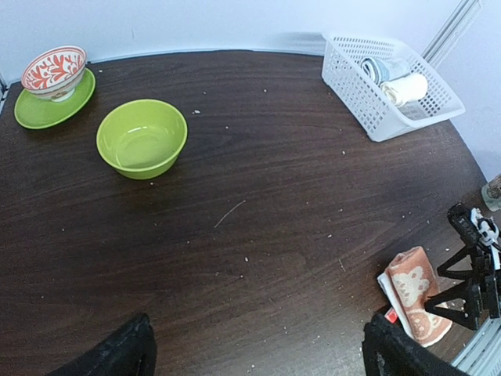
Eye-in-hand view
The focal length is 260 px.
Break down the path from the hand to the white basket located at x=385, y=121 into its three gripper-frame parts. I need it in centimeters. 21.4 cm to the right, 3.7 cm up and 35.8 cm forward, relative to the hand.
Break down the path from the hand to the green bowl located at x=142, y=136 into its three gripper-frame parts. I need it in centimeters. 16.1 cm to the left, 2.4 cm up and 27.1 cm forward, relative to the hand.
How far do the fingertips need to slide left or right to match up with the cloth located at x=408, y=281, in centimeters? Maybe 19.6 cm to the right.
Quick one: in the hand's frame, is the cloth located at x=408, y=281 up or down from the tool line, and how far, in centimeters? The up/down move of the end effector in its own frame that lines it up with the cloth located at x=408, y=281 is 13.8 cm down.
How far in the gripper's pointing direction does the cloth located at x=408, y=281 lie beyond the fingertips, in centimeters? It's 16.3 cm.
